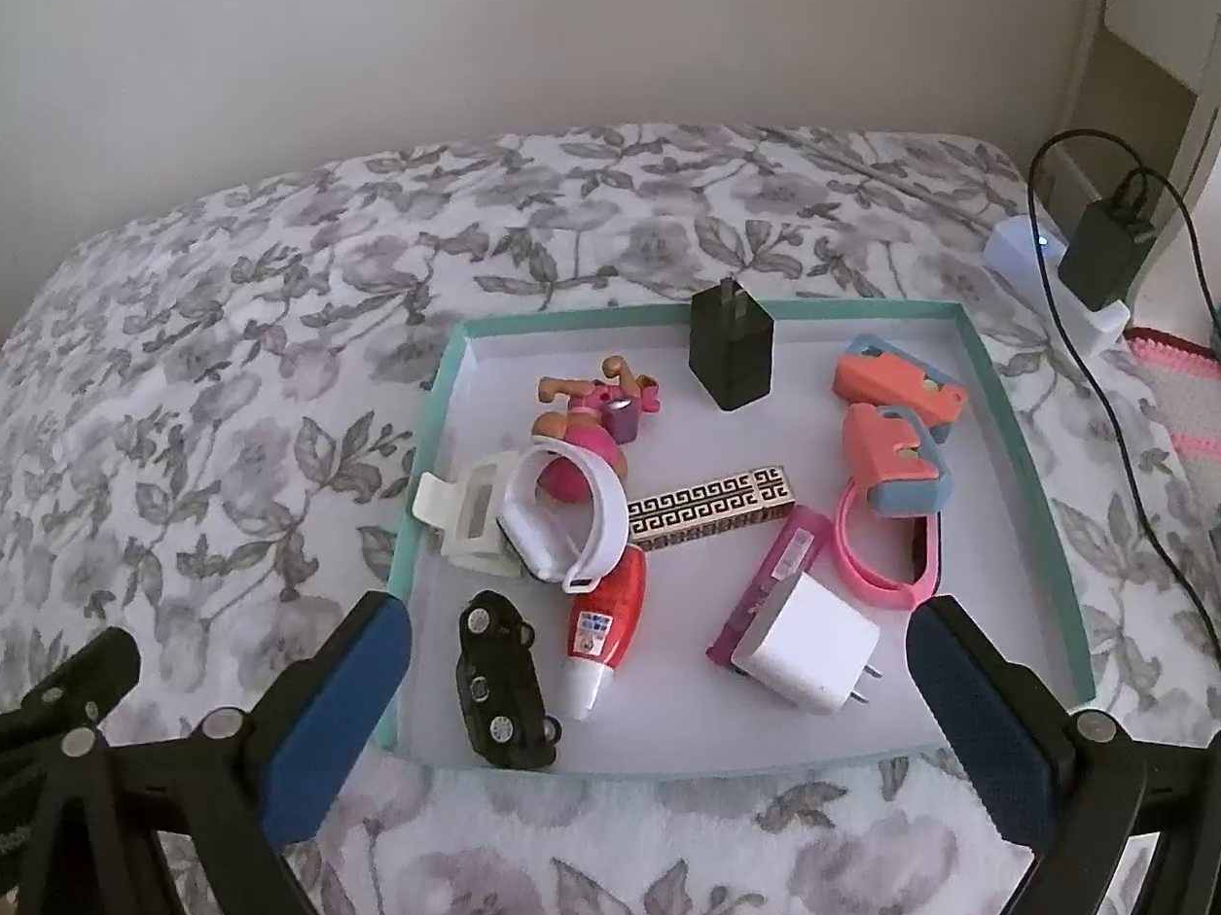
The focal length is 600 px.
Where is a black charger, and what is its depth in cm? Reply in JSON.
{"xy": [729, 345], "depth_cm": 27.4}
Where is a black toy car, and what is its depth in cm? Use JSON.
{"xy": [500, 681], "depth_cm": 20.4}
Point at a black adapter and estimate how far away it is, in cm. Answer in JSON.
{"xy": [1101, 243], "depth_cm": 27.8}
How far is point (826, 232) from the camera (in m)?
0.385
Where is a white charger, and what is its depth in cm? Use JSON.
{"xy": [807, 651], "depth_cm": 20.0}
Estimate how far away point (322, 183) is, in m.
0.512
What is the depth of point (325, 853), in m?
0.181
